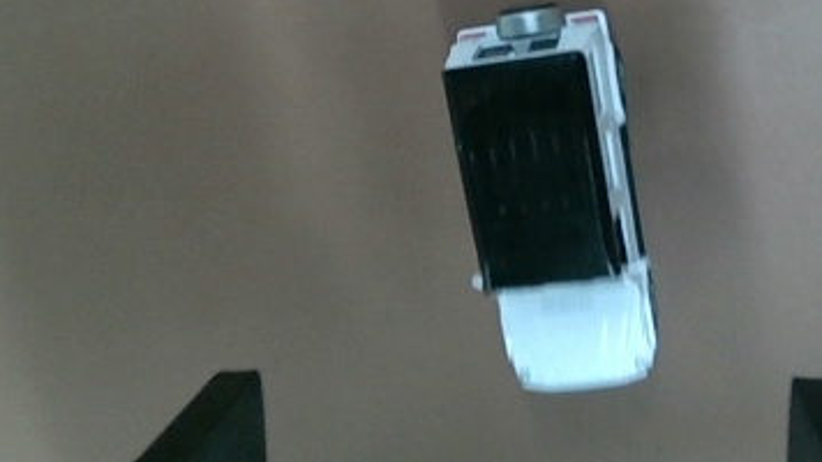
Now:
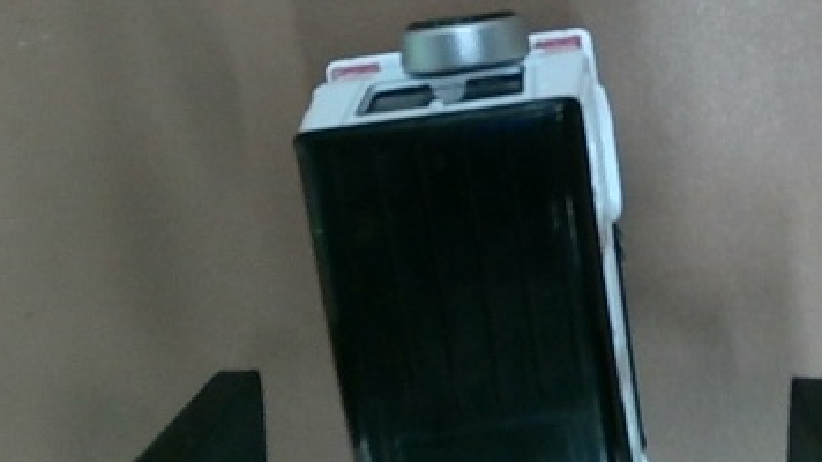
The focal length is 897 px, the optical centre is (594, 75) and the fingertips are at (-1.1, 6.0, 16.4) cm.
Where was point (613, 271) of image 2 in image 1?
[616, 149]
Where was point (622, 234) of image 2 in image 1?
[628, 130]
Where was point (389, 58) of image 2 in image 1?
[490, 29]
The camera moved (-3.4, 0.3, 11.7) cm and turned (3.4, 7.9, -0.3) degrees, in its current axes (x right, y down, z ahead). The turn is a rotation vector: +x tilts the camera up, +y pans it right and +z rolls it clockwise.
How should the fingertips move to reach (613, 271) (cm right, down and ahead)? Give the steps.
In image 1: (616, 149)
Lens distortion: small
Corrected for the turn = (616, 149) rotated by (-3.4, -7.9, 0.3) degrees = (491, 203)
Parallax in x = 491 - 613 = -122 px
Pixels from centre = 491 - 594 = -103 px
Depth = (focal length * move right - pixels from centre * move ahead) / parallax = (897 * (-3.4) - (-103) * 11.7) / (-122) = (-3049.8 - (-1205.1)) / (-122) = -1844.7 / (-122) = 15.1 cm
Right of the camera = (x - centre x) * depth / focal length = (613 - 594) * 15.1 / 897 = 0.3 cm
Down from the camera = (y - centre y) * depth / focal length = (271 - 75) * 15.1 / 897 = 3.3 cm
Offset = (right, down, depth) - fingertips = (0.3, 3.3, 15.1) - (-1.1, 6.0, 16.4) = (1.4, -2.7, -1.3) cm
Between the fingers? no
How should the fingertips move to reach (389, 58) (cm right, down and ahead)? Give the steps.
In image 1: (490, 29)
Lens distortion: small, but the parallax is too slight for a reliable depth
Depth ≈ 16.9 cm
Right of the camera = (x - centre x) * depth / focal length = (389 - 594) * 16.9 / 897 = -3.9 cm
Down from the camera = (y - centre y) * depth / focal length = (58 - 75) * 16.9 / 897 = -0.3 cm
Offset = (right, down, depth) - fingertips = (-3.9, -0.3, 16.9) - (-1.1, 6.0, 16.4) = (-2.8, -6.3, 0.5) cm
Between the fingers? no
